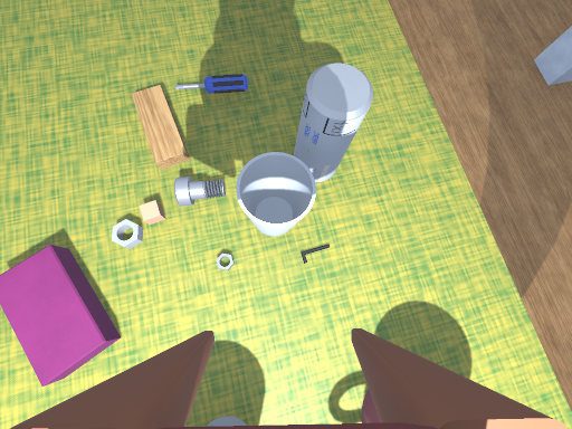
From the camera, how far is the block at column 55, row 313, in centimetres? Just the number.
26.8
How far does the nut at column 219, row 261 lie from the point of view of this shot, in centimetres? Just the number.
31.2
What's the distance from my viewpoint to the cup at column 275, row 191, in centimetres? Just the number.
32.9
What is the direct line distance between pixel column 352, row 36 and the nut at column 219, row 261, in centimetres? Just the number.
35.5
Is distance camera to the cube at column 152, row 212 smaller than 40 cm? Reply YES or NO.
YES
The cube at column 152, row 212 to the cup at column 275, row 191, how far, in centimetres? Just the number.
13.1
What is the depth separation between the can at column 331, row 116 and the bolt at column 197, row 190, the farther of the two, in centimetres? Just the number.
8.9
dist the can at column 331, row 116 to the bolt at column 197, row 190, in centimetres? Just the number.
16.3
